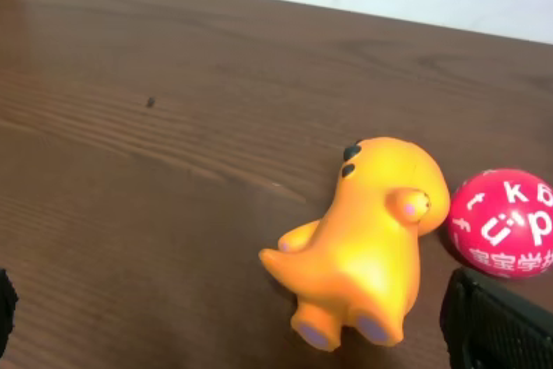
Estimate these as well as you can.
If the red ball slid into the orange dinosaur, which way would the orange dinosaur get knocked from the camera's view, right or left? Left.
Counting pixel columns from the left edge, does the red ball sit in a lower-numbered column than the orange dinosaur? No.
